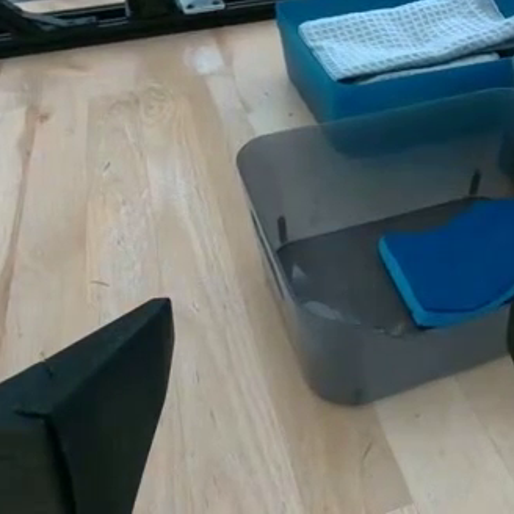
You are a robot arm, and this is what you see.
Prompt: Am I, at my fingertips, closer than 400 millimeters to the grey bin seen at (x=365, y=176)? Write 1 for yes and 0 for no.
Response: 1

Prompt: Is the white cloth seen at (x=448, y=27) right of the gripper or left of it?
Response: right

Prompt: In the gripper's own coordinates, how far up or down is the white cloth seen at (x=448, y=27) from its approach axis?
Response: up 7.2 centimeters

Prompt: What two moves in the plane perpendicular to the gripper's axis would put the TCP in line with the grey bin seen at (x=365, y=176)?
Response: right 3.1 centimeters, down 2.3 centimeters

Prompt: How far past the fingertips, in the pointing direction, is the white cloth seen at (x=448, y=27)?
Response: 39.7 centimeters

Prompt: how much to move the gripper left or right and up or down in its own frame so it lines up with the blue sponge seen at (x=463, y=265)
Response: right 8.4 centimeters, down 6.4 centimeters

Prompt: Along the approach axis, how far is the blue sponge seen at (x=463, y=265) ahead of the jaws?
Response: 17.5 centimeters

